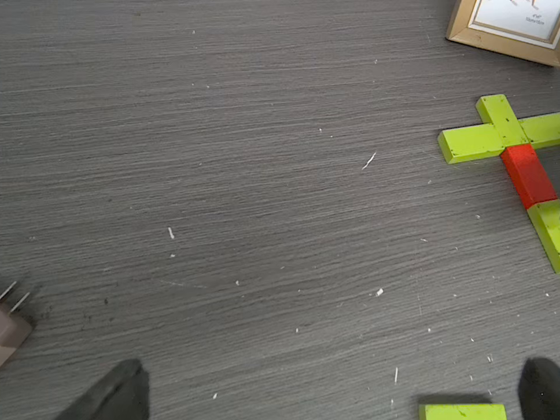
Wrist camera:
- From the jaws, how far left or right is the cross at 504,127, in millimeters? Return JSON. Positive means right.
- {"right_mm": 182}
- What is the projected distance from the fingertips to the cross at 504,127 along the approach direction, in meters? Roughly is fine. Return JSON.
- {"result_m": 0.31}
